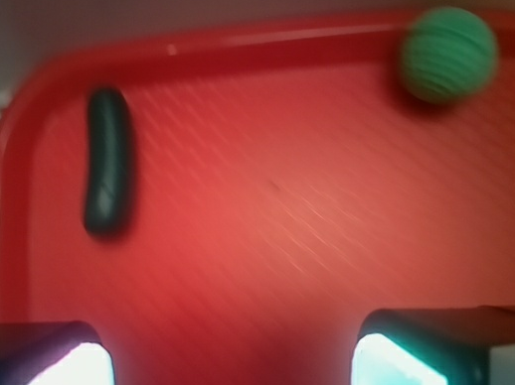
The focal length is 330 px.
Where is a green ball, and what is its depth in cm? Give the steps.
Position in the image: (448, 53)
Opposite edges: (400, 55), (498, 55)
Span in the image = 498 - 400 = 98 px
Physical span ≈ 4.2 cm
Distance = focal length · physical span / span in the image = 330 · 4.2 / 98 = 14.1 cm
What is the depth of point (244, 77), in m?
0.173
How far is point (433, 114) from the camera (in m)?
0.157
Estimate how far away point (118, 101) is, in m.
0.165
